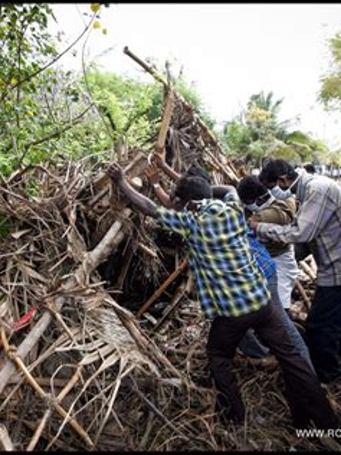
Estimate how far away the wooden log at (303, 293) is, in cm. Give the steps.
Edges: (296, 281), (310, 307)
Real size: about 36.7 cm
Apparent size = sqrt((310 - 296)^2 + (307 - 281)^2) = 30 px
Focal length: about 380 px
Distance from the camera = focal length * real size / apparent size = 380 * 36.7 / 30 = 464.9 cm
